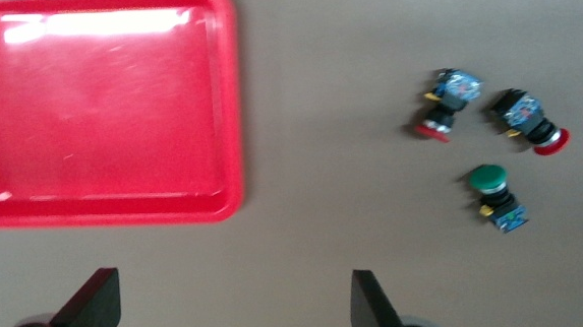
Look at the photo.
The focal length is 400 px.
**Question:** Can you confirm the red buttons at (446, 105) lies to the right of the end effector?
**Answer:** yes

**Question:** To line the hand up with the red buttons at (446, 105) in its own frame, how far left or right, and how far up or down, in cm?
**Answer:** Aligning the claw with the red buttons at (446, 105) in the gripper frame takes 20.9 centimeters right and 8.2 centimeters up.

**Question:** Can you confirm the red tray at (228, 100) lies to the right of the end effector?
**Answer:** no

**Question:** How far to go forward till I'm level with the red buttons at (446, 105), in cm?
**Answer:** The approach depth from the fingertips to the red buttons at (446, 105) is about 26.6 centimeters.

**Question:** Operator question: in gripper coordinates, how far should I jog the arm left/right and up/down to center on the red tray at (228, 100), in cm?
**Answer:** The sideways and vertical offset from the gripper's axis to the red tray at (228, 100) is 2.4 centimeters left and 8.7 centimeters up.

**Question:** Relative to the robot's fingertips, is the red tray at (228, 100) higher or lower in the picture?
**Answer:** In the picture, the red tray at (228, 100) appears higher than the robot's fingertips.

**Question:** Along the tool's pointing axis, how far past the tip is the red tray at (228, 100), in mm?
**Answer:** The approach-axis offset between the TCP and the red tray at (228, 100) is 260 millimeters.

